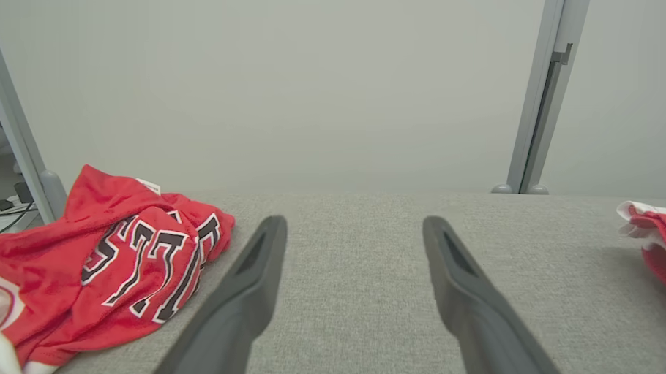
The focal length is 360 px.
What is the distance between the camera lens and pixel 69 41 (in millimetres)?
665

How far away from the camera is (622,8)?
1.686ft

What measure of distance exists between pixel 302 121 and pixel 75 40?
421 millimetres

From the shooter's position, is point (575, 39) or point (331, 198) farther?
point (575, 39)

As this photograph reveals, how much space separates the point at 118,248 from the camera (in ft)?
0.885

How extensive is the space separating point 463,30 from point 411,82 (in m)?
0.114

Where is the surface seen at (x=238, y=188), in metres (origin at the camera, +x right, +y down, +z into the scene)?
(-0.192, 0.005, 0.754)

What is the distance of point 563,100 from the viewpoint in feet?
1.932

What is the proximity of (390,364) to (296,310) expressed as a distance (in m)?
0.073

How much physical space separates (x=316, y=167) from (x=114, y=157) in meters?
0.415

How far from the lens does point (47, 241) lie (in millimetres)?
251

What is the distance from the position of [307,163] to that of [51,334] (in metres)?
0.521

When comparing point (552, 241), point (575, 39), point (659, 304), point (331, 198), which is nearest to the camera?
point (659, 304)

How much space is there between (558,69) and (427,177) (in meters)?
0.290

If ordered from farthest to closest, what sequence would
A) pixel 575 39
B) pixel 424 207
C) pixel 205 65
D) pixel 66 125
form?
1. pixel 66 125
2. pixel 205 65
3. pixel 575 39
4. pixel 424 207

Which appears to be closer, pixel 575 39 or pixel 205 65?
pixel 575 39

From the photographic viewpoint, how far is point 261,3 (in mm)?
594

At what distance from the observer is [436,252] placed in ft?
0.286

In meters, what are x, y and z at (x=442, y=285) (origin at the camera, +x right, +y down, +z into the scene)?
(0.026, 0.023, 0.081)

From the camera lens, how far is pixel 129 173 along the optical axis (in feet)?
2.533

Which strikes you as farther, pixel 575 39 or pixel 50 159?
pixel 50 159

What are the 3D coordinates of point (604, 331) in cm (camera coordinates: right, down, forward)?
(16.9, 9.0, 20.1)

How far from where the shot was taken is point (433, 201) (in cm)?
37.9
